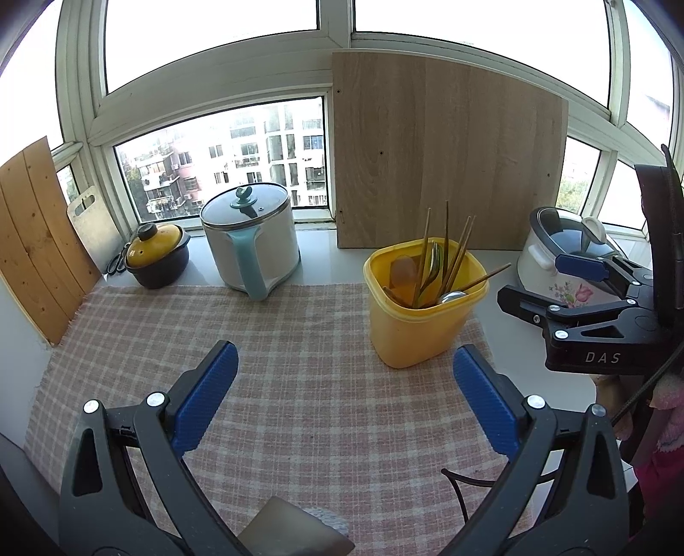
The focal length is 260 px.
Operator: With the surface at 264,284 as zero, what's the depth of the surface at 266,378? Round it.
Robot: -10 centimeters.
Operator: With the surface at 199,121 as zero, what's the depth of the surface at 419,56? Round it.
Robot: -15 centimeters.
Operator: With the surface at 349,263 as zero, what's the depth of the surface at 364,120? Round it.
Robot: -11 centimeters.
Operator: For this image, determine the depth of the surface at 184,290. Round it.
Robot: 48 centimeters.
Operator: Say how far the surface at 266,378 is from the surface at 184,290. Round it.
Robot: 28 centimeters.
